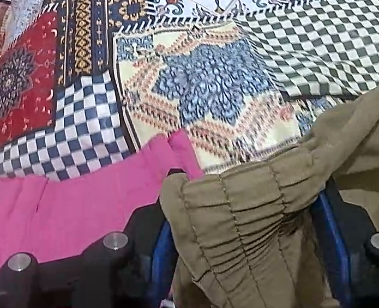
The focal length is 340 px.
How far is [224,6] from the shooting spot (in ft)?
1.499

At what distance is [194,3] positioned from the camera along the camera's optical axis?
1.494ft

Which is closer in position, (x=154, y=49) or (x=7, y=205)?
(x=7, y=205)

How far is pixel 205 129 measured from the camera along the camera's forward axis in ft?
1.115

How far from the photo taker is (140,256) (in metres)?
0.085

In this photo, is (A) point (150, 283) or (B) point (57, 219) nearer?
(A) point (150, 283)

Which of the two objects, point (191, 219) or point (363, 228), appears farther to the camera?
point (191, 219)

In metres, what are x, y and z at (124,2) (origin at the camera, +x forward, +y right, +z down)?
(0.448, -0.101, -0.214)

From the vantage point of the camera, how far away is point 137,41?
42.4cm

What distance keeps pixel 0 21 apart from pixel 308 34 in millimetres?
673

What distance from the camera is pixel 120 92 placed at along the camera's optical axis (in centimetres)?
37.7

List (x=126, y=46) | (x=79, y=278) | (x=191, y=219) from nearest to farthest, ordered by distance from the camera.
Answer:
(x=79, y=278) → (x=191, y=219) → (x=126, y=46)

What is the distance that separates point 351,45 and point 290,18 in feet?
0.319

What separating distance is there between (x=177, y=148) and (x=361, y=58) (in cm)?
27.5

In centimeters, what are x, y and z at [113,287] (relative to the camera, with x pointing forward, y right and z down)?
(7.3, -1.8, 3.1)

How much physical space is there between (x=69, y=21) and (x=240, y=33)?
252mm

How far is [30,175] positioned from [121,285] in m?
0.334

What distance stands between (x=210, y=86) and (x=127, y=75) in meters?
0.103

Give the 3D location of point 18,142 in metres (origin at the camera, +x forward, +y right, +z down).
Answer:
(0.385, -0.217, -0.005)

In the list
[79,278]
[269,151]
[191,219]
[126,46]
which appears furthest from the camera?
[126,46]

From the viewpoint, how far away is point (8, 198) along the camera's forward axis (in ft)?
1.125

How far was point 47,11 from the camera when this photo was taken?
461 mm

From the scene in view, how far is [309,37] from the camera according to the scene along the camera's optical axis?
41.4 centimetres
